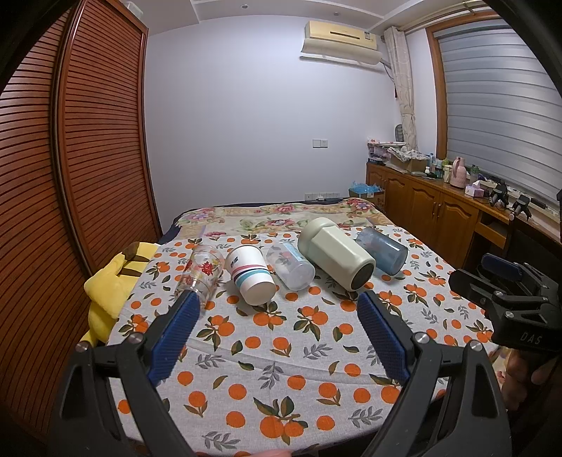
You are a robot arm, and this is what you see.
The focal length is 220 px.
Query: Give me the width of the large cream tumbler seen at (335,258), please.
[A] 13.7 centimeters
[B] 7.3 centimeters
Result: B
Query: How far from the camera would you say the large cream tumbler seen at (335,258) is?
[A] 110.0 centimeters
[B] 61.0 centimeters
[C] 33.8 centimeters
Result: C
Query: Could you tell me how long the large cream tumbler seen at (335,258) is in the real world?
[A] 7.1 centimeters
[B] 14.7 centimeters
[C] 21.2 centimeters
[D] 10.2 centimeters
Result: B
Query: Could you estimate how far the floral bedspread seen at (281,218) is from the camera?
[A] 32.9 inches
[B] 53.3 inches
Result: B
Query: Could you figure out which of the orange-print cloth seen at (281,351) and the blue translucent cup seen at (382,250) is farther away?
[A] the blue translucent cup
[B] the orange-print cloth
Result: A
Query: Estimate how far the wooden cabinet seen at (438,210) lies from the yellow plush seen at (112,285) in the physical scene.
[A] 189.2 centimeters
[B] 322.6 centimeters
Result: A
